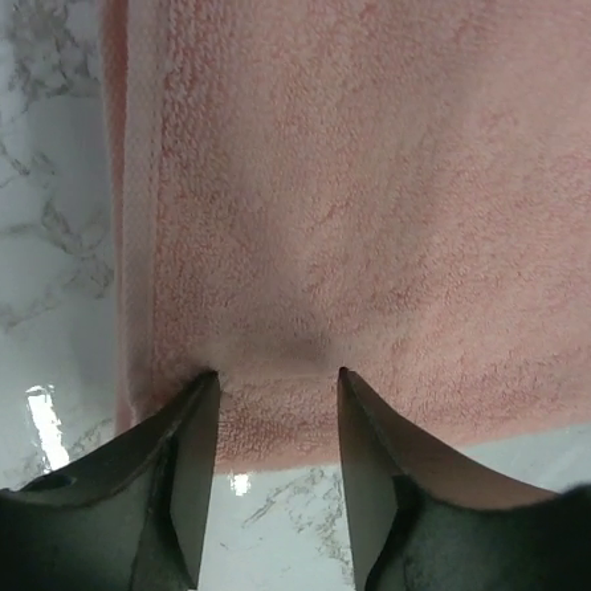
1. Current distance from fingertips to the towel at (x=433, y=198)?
7.1 cm
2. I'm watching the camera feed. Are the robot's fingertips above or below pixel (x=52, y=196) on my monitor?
below
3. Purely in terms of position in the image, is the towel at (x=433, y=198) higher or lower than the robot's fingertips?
higher
